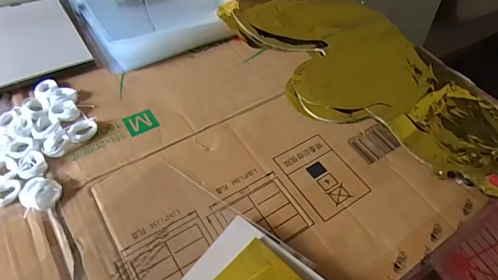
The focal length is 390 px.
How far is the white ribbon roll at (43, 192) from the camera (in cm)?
36.8
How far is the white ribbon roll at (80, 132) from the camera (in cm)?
42.2
